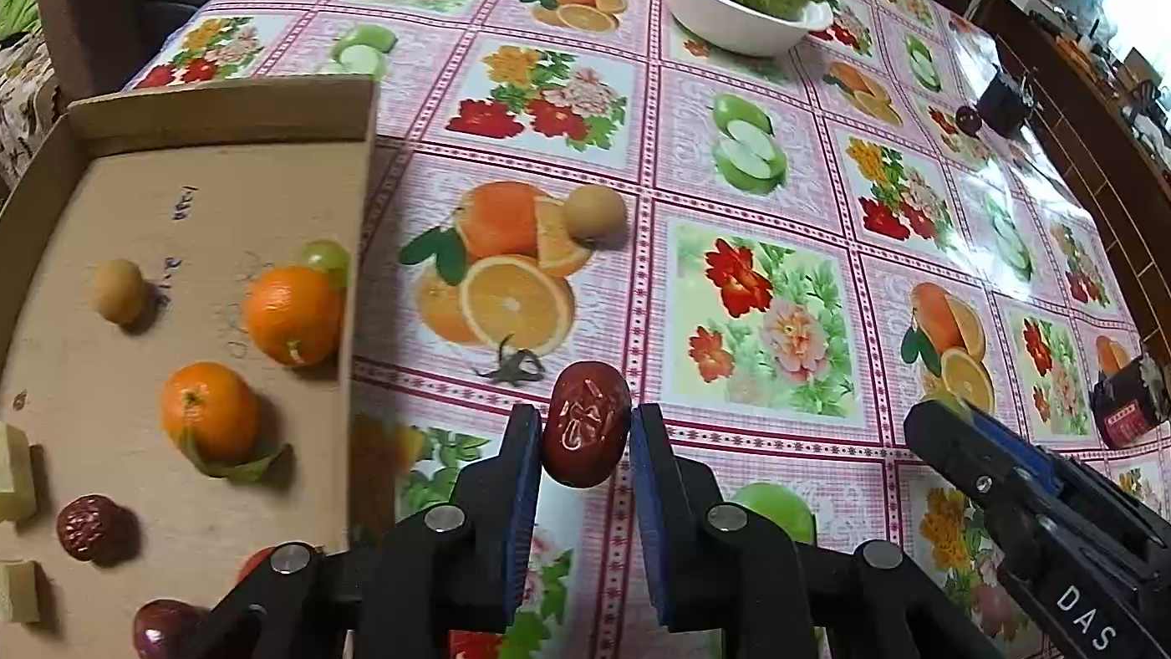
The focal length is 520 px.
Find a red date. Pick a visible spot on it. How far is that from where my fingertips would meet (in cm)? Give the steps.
Where the fingertips would meet: at (583, 421), depth ~ 13.1 cm
Red date: at (587, 435), depth ~ 11.5 cm
Ahead = object depth - fingertip depth = 11.5 - 13.1 = -1.6 cm
Right of the fingertips ~ 0.1 cm
Down from the fingertips ~ -0.1 cm
Distance = sqrt(ahead**2 + right**2 + down**2) = sqrt((-1.6)**2 + 0.1**2 + (-0.1)**2) = 1.6 cm
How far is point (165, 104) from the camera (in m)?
0.188
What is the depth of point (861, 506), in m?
0.179
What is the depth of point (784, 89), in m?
0.333
